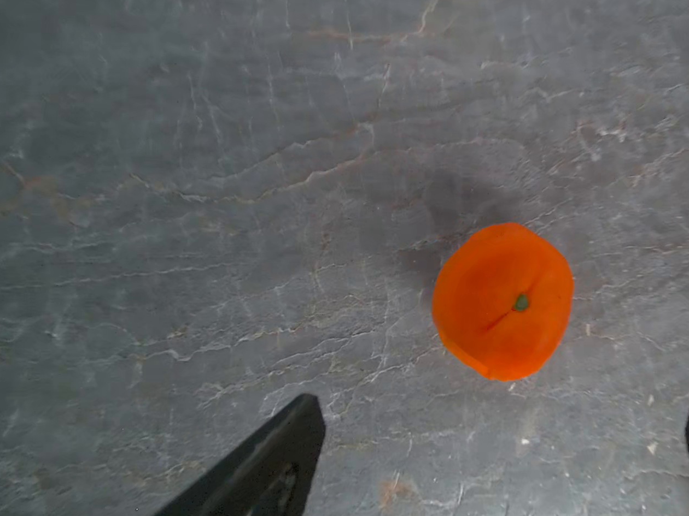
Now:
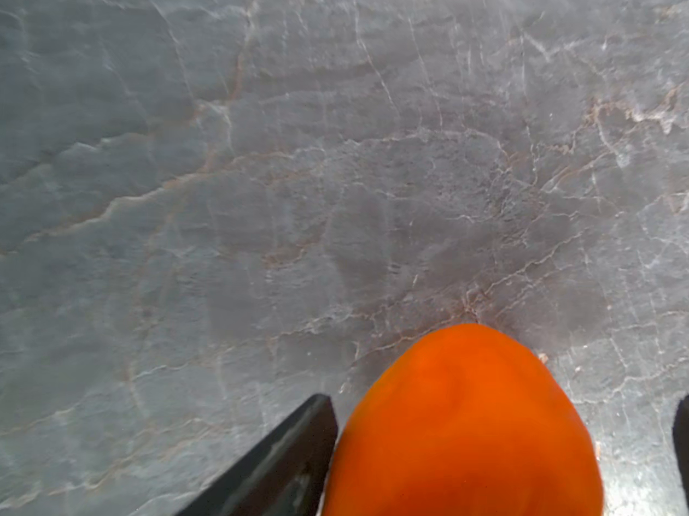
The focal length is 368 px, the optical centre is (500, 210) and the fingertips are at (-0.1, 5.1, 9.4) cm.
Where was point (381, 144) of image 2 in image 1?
[455, 146]
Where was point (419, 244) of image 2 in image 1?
[477, 202]
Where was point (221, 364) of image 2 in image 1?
[365, 265]
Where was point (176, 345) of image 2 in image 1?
[341, 253]
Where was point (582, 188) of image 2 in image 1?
[572, 172]
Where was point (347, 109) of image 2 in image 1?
[437, 127]
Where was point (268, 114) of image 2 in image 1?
[394, 129]
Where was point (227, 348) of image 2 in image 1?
[368, 256]
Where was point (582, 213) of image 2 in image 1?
[572, 186]
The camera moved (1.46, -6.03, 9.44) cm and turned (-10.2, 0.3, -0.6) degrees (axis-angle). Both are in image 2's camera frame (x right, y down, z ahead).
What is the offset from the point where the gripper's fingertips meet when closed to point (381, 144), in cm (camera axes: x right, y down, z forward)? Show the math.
In image 1: (455, 146)
Lens distortion: small
With the camera's turn undone = (455, 146) rotated by (10.2, -0.3, 0.6) degrees = (452, 75)
Disparity in x = 452 − 381 = 71 px
Pixels from centre = 452 − 500 = -48 px
Depth = (focal length × move right − pixels from centre × move ahead) ÷ disparity = (368 × 1.46 − (-48) × 9.44) ÷ 71 = (537.28 − (-453.12)) ÷ 71 = 990.4 ÷ 71 = 13.9 cm
Right of the camera ≈ -4.5 cm
Down from the camera ≈ -2.3 cm
Offset = (right, down, depth) − fingertips = (-4.5, -2.3, 13.9) − (-0.1, 5.1, 9.4) = (-4.4, -7.4, 4.5) cm
Between the fingers? no
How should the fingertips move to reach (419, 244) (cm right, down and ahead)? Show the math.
In image 1: (477, 202)
Lens distortion: small
With the camera's turn undone = (477, 202) rotated by (10.2, -0.3, 0.6) degrees = (475, 135)
Disparity in y = 135 − 244 = -109 px
Pixels from centre = 135 − 210 = -75 px
Depth = (focal length × move down − pixels from centre × move ahead) ÷ disparity = (368 × (-6.03) − (-75) × 9.44) ÷ (-109) = (-2219.04 − (-708)) ÷ (-109) = -1511.04 ÷ (-109) = 13.9 cm
Right of the camera = (x − centre x) × depth ÷ focal length = (419 − 500) × 13.9 ÷ 368 = -3.1 cm
Down from the camera = (y − centre y) × depth ÷ focal length = (244 − 210) × 13.9 ÷ 368 = 1.3 cm
Offset = (right, down, depth) − fingertips = (-3.1, 1.3, 13.9) − (-0.1, 5.1, 9.4) = (-3.0, -3.8, 4.5) cm
Between the fingers? no
